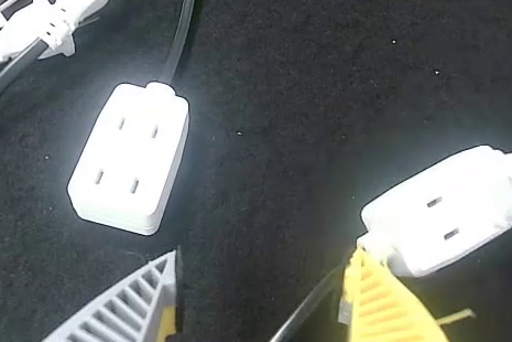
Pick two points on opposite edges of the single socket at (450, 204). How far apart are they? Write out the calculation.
Actual size ≈ 3.0 cm
Opposite edges: (430, 167), (475, 249)
Size in the image = √((475 − 430)² + (249 − 167)²) = 94 px
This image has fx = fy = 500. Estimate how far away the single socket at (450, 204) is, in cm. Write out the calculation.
Distance = focal length × actual size / size in the image = 500 × 3.0 / 94 = 16.0 cm
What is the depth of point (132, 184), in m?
0.161
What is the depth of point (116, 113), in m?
0.171
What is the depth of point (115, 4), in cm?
21.4
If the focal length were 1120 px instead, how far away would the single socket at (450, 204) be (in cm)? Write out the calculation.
Distance = focal length × actual size / size in the image = 1120 × 3.0 / 94 = 35.7 cm
